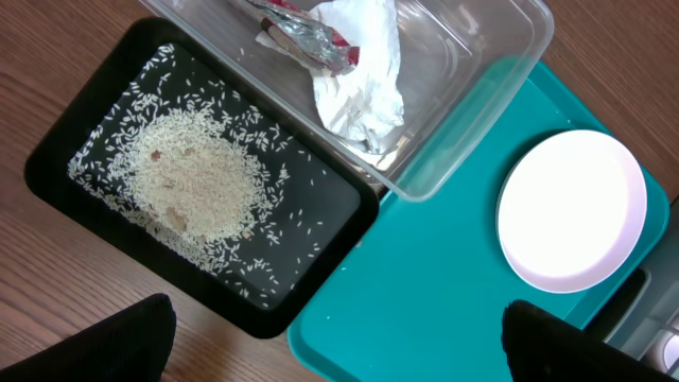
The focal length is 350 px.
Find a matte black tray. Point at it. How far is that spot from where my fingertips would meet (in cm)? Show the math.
Where the fingertips would meet: pixel (337, 314), depth ≈ 9.5 cm
Matte black tray: pixel (321, 197), depth ≈ 36.3 cm
Ahead = object depth − fingertip depth = 36.3 − 9.5 = 26.8 cm
Right of the fingertips ≈ -1.9 cm
Down from the fingertips ≈ -2.8 cm
Total distance = √(ahead² + right² + down²) = √(26.8² + (-1.9)² + (-2.8)²) = 27.0 cm
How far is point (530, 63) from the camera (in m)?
0.264
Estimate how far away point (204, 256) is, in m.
0.355
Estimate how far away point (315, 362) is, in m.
0.382
